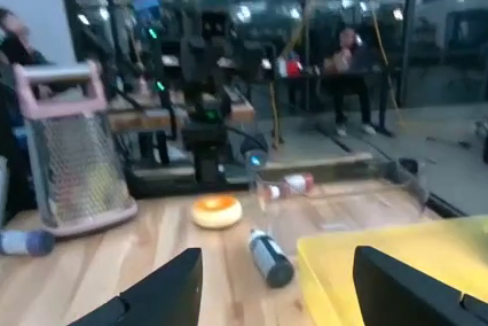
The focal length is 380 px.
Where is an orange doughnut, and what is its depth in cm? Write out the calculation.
Location: (215, 208)
Opposite edges: (191, 212), (241, 212)
Size in pixels = 241 - 191 = 50 px
Actual size ≈ 7.9 cm
Distance = focal length * actual size / size in pixels = 380 * 7.9 / 50 = 60.0 cm
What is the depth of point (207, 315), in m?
0.405
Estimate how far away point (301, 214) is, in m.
0.633
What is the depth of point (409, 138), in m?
4.149
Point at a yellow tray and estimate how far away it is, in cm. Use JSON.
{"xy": [478, 253], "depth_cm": 45.0}
